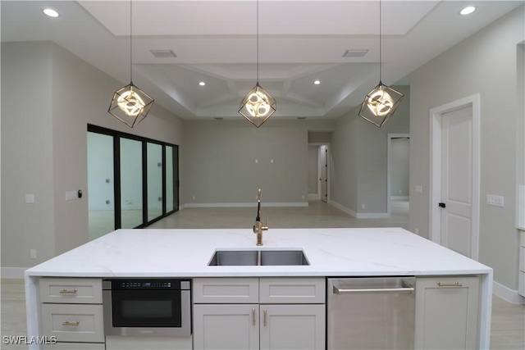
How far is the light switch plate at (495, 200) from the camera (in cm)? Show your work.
Edges: (486, 199), (504, 201)
True size ≈ 19.3 cm
Size in pixels = √((504 − 486)² + (201 − 199)²) = 18 px
Focal length ≈ 250 px
Depth = focal length × true size ÷ size in pixels = 250 × 19.3 ÷ 18 = 268.1 cm
